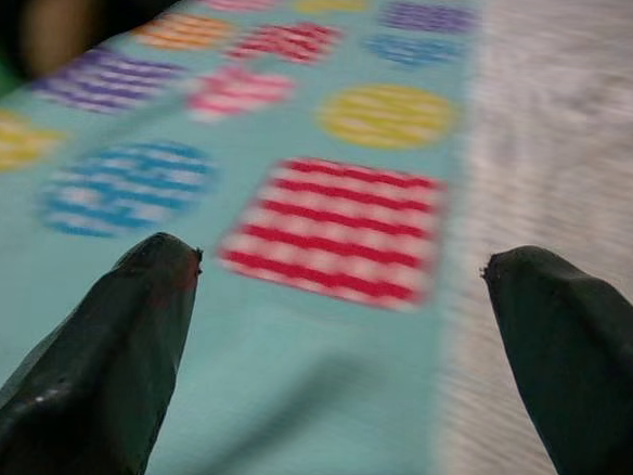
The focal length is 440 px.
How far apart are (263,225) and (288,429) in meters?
0.148

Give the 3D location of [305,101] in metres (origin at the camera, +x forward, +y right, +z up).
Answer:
(0.451, -0.012, 0.139)

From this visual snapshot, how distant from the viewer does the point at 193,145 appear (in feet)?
1.249

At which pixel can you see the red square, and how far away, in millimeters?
[336, 228], 297 millimeters

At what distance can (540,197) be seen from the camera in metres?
0.330

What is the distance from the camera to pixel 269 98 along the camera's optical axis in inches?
17.95

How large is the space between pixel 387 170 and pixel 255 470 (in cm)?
24.5

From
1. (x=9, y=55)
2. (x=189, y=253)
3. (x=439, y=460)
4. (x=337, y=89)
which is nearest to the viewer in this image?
(x=189, y=253)

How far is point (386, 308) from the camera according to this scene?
0.241 m

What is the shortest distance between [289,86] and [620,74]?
0.386 meters

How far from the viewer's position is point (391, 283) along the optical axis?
0.846ft

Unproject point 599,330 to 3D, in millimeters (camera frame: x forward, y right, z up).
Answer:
(66, 42, -14)

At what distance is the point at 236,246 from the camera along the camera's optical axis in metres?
0.282

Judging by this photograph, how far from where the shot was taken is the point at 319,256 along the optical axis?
0.905 ft

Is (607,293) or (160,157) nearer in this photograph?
(607,293)

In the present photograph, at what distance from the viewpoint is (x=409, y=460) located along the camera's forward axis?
0.175 m

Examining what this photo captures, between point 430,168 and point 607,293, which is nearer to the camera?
point 607,293

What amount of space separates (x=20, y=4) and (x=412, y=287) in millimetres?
939
